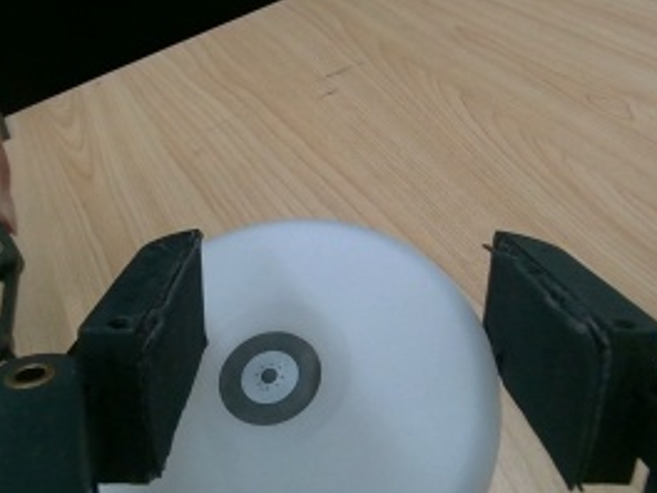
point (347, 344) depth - 8.6 centimetres
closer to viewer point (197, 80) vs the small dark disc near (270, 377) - the small dark disc near (270, 377)
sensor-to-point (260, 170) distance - 33.5 centimetres
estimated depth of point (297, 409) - 8.0 centimetres
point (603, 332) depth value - 7.0 centimetres
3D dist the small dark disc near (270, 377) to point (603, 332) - 4.7 centimetres
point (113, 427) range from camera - 6.7 centimetres
